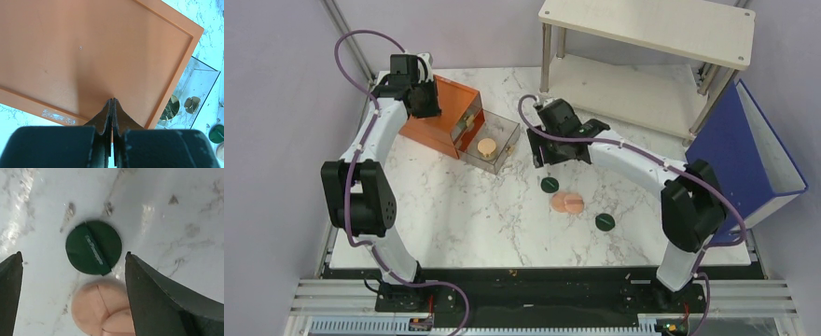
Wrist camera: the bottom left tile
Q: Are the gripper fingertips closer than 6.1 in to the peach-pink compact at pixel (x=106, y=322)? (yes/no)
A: yes
